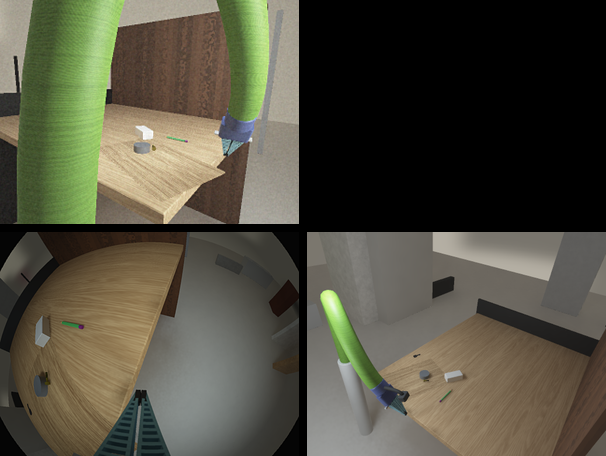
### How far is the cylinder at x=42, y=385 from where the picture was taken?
12.4cm

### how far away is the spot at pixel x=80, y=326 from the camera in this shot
16.8cm

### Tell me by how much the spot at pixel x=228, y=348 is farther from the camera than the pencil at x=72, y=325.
55.9cm

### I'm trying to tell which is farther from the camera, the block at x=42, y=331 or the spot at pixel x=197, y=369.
the spot at pixel x=197, y=369

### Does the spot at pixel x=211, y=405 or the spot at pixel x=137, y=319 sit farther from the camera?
the spot at pixel x=211, y=405

